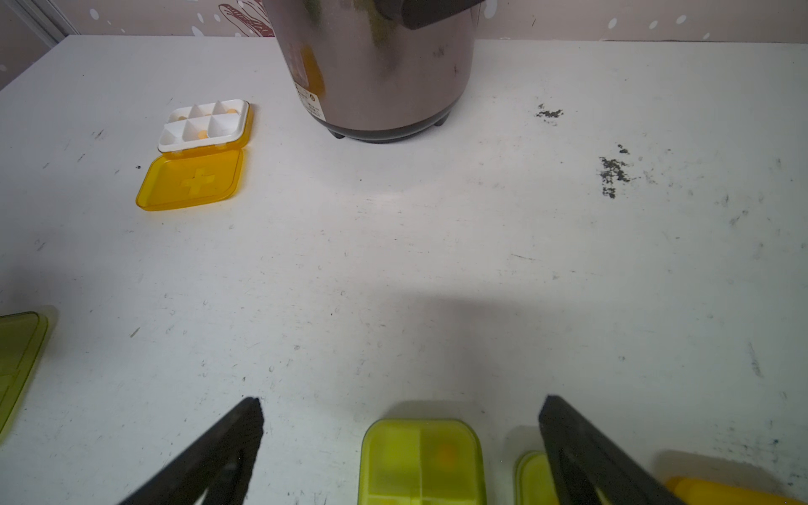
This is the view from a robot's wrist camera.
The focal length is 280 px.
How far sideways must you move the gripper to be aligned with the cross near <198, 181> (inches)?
About 8.6 in left, I think.
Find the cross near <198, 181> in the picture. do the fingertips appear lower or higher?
In the picture, the fingertips appear lower than the cross near <198, 181>.
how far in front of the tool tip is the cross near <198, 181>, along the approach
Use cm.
Around 23.4 cm forward.
